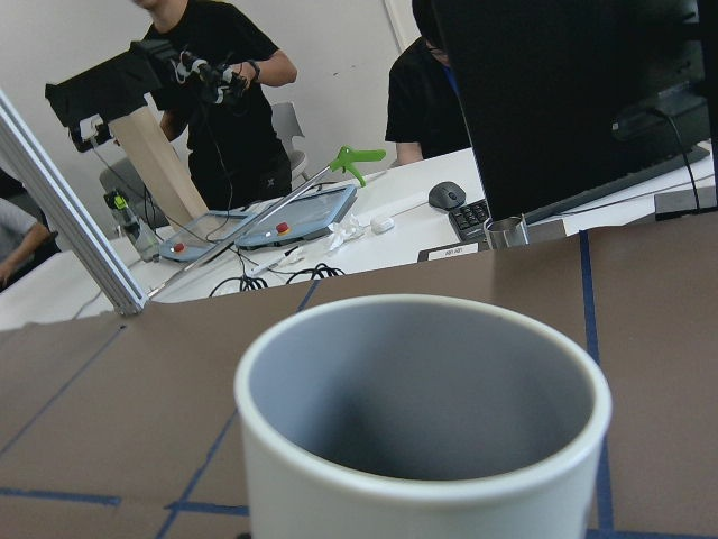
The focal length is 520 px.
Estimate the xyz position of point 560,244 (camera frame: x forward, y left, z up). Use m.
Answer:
(0.670, -0.258, 0.030)

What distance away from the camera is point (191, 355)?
79.5cm

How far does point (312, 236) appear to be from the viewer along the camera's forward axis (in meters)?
1.24

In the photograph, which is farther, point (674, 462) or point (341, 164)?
point (341, 164)

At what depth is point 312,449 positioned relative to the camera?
5.29 inches

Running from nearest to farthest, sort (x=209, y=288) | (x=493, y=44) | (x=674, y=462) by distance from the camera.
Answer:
(x=674, y=462) < (x=493, y=44) < (x=209, y=288)

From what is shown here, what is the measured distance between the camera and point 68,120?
5.041ft

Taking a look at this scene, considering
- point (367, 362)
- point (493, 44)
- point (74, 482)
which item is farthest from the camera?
point (74, 482)

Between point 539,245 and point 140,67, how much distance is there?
1.21m

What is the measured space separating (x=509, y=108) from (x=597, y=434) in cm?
59.9

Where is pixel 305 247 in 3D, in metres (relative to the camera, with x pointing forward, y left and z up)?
(1.224, 0.129, 0.047)

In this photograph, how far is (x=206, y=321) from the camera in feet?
2.85

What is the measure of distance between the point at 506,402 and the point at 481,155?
1.882 ft

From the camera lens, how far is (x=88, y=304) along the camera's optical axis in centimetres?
147.5

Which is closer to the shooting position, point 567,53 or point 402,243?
point 567,53

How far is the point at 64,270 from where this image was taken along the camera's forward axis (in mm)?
1885

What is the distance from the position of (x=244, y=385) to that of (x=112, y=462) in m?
0.64

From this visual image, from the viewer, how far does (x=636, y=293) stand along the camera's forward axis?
545 mm

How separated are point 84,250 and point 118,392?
0.935 feet

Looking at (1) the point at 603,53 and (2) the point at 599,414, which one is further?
(1) the point at 603,53

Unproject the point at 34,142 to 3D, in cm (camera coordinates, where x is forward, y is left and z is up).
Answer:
(84.3, 53.1, 20.5)

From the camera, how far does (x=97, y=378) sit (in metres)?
0.84

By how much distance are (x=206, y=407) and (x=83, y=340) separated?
472 mm
